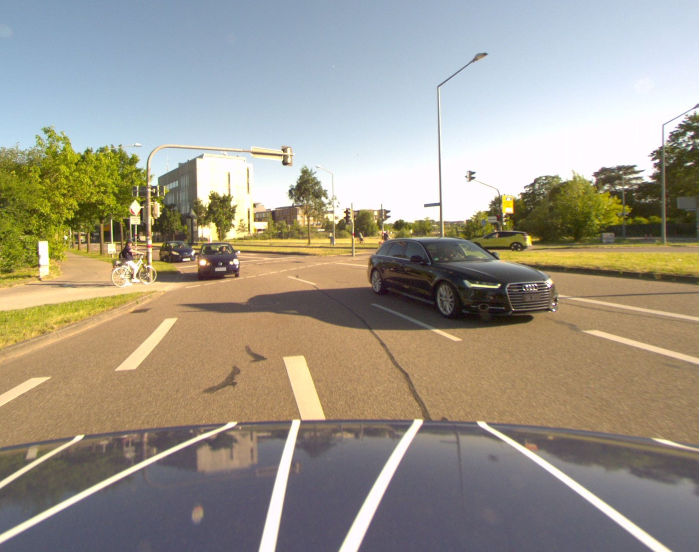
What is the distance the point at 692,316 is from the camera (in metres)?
7.42

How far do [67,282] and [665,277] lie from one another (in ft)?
64.6

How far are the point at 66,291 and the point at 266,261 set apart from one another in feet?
40.2

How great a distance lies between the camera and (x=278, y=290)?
1111cm

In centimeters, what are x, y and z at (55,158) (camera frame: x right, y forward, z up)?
(-1749, 1850, 687)

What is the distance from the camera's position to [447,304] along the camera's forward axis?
7.11m

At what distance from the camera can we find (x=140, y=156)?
24371 mm

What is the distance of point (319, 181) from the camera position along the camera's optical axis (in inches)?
1877

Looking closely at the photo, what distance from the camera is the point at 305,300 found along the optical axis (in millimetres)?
9501

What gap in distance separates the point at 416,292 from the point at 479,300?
45.7 inches

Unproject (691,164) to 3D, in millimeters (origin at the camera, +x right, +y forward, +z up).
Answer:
(53442, 64875, 18279)

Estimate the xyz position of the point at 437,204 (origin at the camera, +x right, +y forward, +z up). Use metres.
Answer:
(4.76, 20.93, 4.07)

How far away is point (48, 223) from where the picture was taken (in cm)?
1955

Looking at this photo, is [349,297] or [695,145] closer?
[349,297]

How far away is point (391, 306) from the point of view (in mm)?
8669

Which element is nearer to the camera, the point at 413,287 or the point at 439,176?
the point at 413,287

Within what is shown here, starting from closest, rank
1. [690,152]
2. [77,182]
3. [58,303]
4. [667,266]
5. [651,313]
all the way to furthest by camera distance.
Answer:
[651,313] → [58,303] → [667,266] → [77,182] → [690,152]

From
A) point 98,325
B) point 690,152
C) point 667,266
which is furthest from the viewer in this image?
point 690,152

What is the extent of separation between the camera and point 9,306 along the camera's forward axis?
27.5 feet

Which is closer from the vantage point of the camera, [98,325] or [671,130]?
[98,325]

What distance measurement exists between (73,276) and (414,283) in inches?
631

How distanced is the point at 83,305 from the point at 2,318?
1.74 m

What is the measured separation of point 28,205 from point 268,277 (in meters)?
13.9
